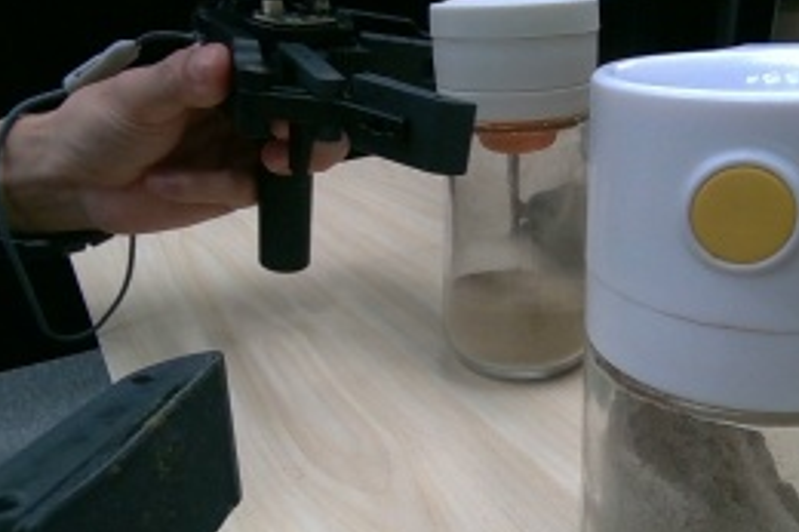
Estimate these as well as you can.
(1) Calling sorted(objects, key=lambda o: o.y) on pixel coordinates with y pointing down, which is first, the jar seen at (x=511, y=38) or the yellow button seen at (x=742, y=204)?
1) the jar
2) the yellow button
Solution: 1
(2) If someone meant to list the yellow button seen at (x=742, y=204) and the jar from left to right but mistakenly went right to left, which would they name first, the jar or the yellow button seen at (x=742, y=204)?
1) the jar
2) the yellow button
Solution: 2
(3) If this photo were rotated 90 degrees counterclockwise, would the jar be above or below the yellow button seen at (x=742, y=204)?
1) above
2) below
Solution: 2
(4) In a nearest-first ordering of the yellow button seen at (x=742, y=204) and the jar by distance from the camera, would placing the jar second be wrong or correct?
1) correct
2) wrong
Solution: 1
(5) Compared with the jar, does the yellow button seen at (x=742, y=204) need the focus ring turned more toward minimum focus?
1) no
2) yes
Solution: 2
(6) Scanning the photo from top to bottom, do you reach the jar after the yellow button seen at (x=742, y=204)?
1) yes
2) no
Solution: 2
